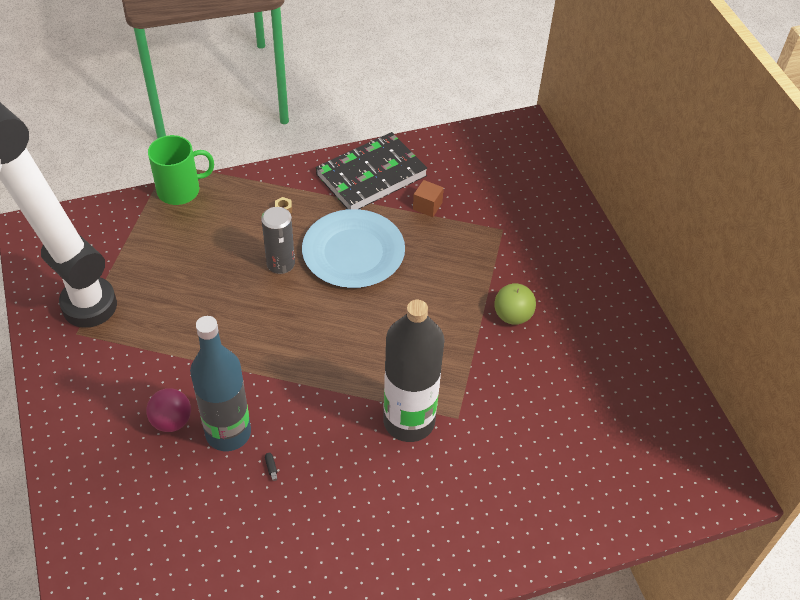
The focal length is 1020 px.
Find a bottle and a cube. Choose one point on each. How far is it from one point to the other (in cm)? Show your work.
Bottle: pixel (412, 374), depth ≈ 152.7 cm
Cube: pixel (428, 198), depth ≈ 196.6 cm
Offset in the image plane ≈ 31.0 cm
Depth offset = 196.6 - 152.7 = 43.9 cm
Straight-line distance = sqrt(offset in the image plane^2 + depth offset^2) = sqrt(31.0^2 + 43.9^2) = 53.7 cm
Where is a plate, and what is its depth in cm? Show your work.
Position in the image: (353, 248)
Opposite edges: (302, 248), (404, 248)
Span in the image = 404 - 302 = 102 px
Real span ≈ 19.3 cm
Depth = focal length * real span / span in the image = 1020 * 19.3 / 102 = 193.0 cm
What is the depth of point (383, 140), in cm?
209.2
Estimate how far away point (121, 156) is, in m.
3.077
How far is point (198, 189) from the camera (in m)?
2.015
